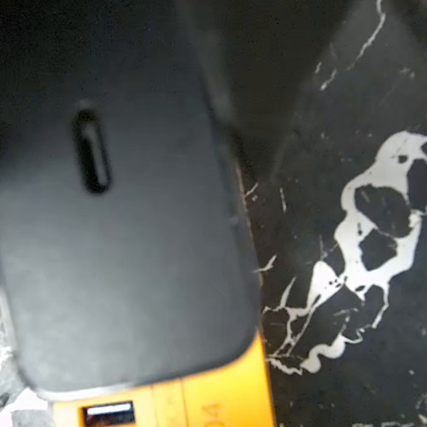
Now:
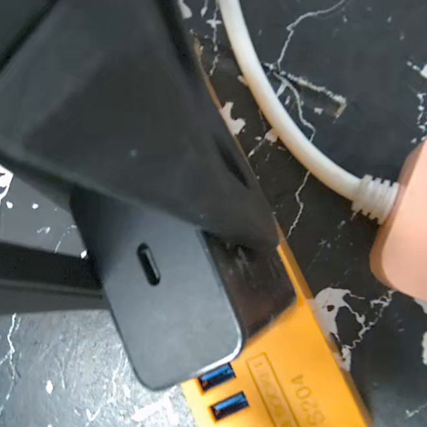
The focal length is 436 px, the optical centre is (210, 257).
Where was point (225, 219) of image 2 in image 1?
moved
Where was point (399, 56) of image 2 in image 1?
out of view
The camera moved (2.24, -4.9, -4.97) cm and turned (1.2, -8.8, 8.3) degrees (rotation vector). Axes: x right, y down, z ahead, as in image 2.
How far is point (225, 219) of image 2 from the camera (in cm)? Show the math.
Same point in image 1: it moved, so can't triangulate
Depth by eye: about 8.4 cm
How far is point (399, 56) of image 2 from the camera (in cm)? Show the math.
Same point in image 1: out of view, so can't triangulate
Depth by eye: about 15.5 cm
